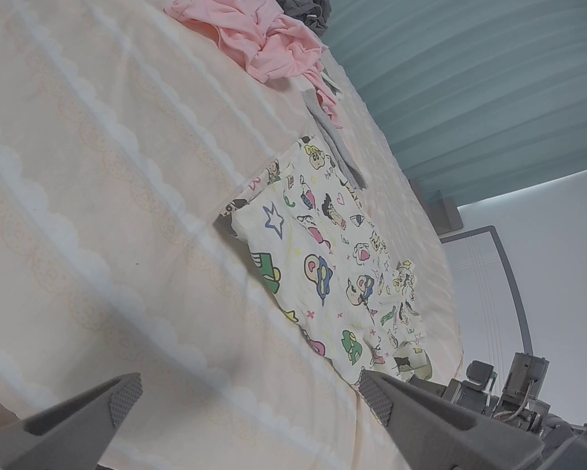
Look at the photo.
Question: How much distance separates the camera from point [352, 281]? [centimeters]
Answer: Around 33.3 cm.

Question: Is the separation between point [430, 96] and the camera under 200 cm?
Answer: yes

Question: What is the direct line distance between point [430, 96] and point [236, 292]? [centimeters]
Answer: About 164.5 cm.

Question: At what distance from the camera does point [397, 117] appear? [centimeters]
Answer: It's roughly 139.2 cm from the lens.

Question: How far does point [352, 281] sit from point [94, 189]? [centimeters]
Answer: Approximately 31.8 cm.

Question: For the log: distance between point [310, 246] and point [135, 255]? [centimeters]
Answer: approx 15.3 cm

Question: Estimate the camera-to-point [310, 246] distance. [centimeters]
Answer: I'd estimate 22.6 cm.

